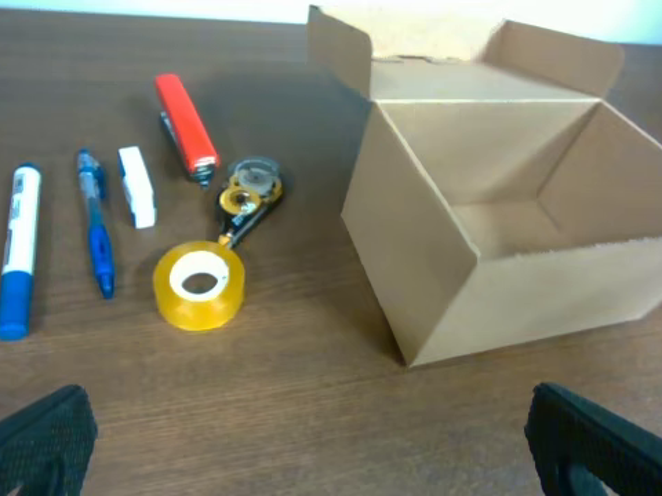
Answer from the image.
Check whether the distance from the camera to the surface at (517, 126) exceeds 7 inches. Answer: yes
Please report the distance between the lens and the surface at (462, 211). Report lengths in inches. Answer: ~15.0 inches
Please report the distance between the lens and the surface at (152, 127). Report lengths in inches. Answer: ~15.0 inches
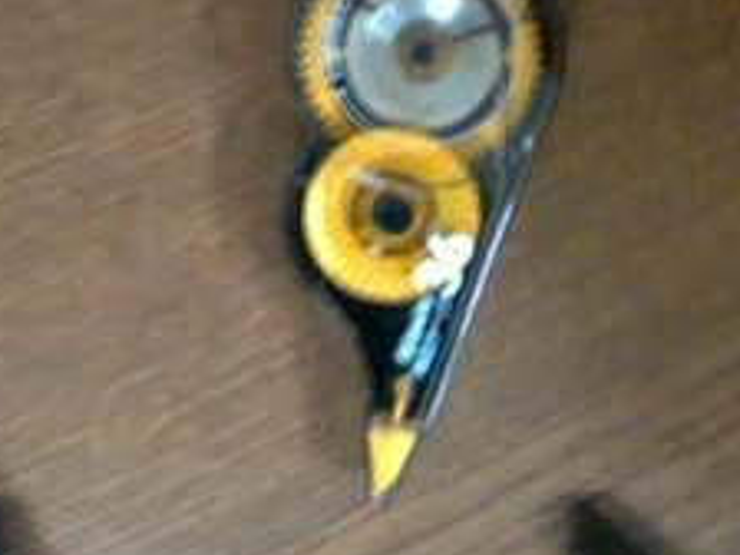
Check whether the distance from the camera to the surface at (137, 242) exceeds 3 inches. Answer: yes
Please report the distance between the lens and the surface at (345, 239). Report lengths in inches. Answer: ~7.1 inches
Please report the distance between the lens and the surface at (189, 510). Report lengths in inches. Answer: ~7.9 inches
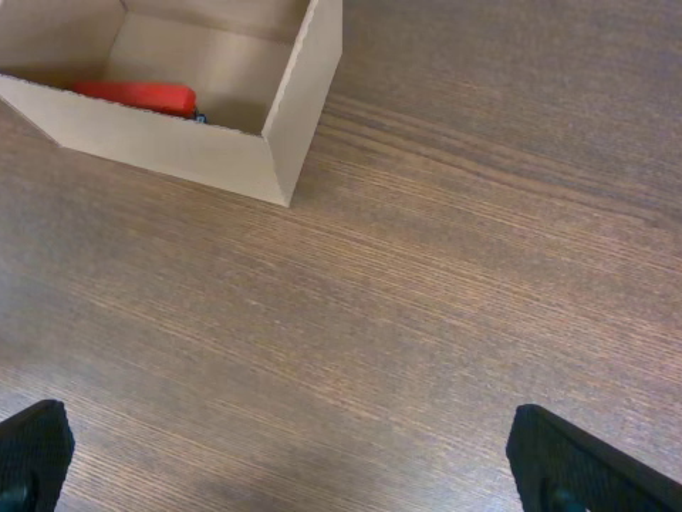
Check whether the distance from the camera to the surface at (434, 107) exceeds 30 inches. Answer: no
Please report the distance between the lens and the surface at (68, 27). Report lengths in inches. Answer: ~12.1 inches
Please report the distance between the lens and the surface at (435, 258). Report lengths in inches. Answer: ~12.6 inches
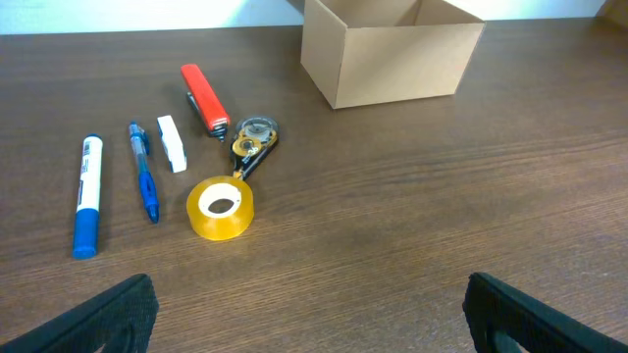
Check whether the distance from the camera to the surface at (437, 149) exceeds 19 inches. Answer: no
Please report the distance between the lens and the surface at (189, 288). Report lengths in inches. Answer: ~9.0 inches
Please report the distance between the lens and the surface at (207, 214). Report lengths in inches. Answer: ~10.0 inches
